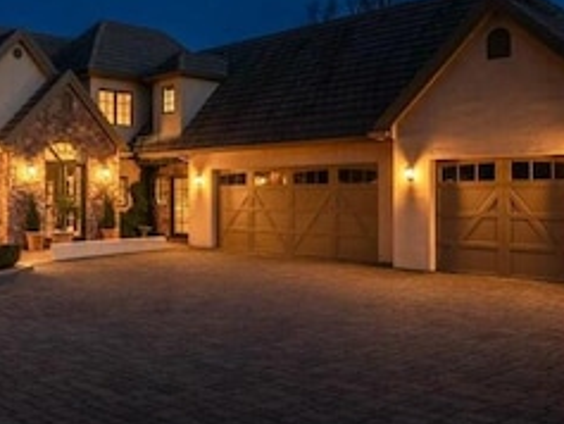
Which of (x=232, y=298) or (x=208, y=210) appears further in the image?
(x=208, y=210)

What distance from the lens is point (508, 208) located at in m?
17.0

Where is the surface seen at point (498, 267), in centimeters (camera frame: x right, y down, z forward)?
(457, 122, 1715)

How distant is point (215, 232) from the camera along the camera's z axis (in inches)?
896

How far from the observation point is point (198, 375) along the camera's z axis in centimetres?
773

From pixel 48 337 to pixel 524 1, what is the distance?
15.8 metres

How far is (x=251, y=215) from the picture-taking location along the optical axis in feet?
71.7

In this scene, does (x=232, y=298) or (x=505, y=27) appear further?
(x=505, y=27)

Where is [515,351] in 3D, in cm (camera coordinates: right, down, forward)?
(278, 175, 978)

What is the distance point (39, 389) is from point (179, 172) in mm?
18215

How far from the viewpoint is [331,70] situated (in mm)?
21706

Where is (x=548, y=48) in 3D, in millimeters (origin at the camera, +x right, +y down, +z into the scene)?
(5269, -3427, 16059)

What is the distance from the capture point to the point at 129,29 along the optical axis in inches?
1079

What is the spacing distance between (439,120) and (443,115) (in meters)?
0.15

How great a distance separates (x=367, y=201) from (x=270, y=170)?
3327 mm

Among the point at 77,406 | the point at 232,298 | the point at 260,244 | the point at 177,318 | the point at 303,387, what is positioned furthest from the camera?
the point at 260,244

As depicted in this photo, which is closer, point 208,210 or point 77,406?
point 77,406

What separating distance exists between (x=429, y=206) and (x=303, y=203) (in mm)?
4045

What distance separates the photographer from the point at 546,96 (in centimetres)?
1626

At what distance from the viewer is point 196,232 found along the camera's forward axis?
75.6 feet

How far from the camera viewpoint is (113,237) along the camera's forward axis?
2255 centimetres

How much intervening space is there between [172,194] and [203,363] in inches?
682

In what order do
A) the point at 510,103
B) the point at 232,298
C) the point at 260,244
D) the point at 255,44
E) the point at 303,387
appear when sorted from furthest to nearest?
the point at 255,44
the point at 260,244
the point at 510,103
the point at 232,298
the point at 303,387
